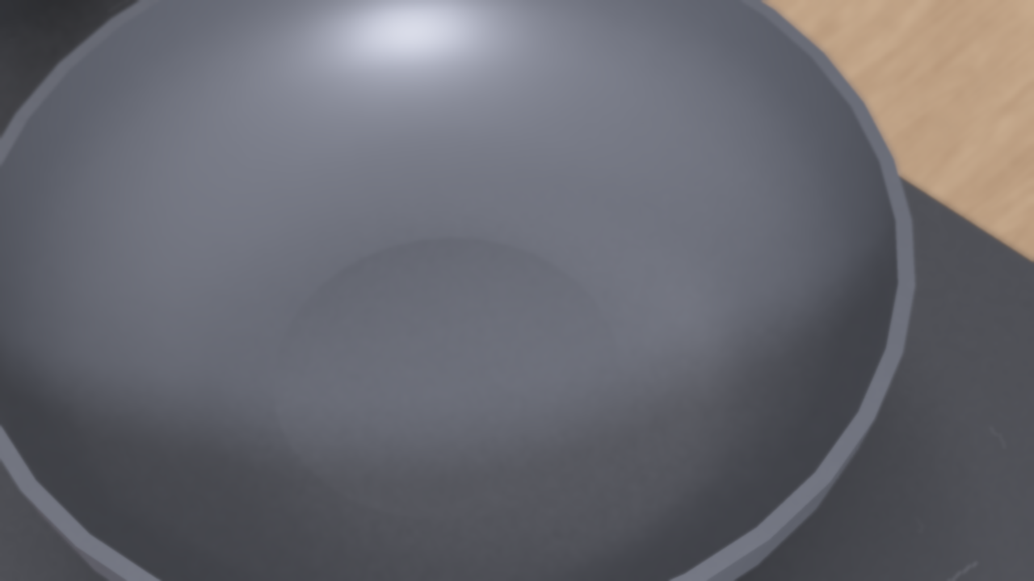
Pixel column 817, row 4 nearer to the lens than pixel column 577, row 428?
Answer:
No
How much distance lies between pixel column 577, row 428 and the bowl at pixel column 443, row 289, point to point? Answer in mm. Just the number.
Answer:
45
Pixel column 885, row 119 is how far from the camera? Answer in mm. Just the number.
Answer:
1573
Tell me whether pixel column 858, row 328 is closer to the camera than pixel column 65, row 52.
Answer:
Yes
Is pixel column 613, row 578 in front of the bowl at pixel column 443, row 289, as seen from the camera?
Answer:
Yes
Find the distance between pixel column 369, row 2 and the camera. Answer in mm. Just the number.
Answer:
416
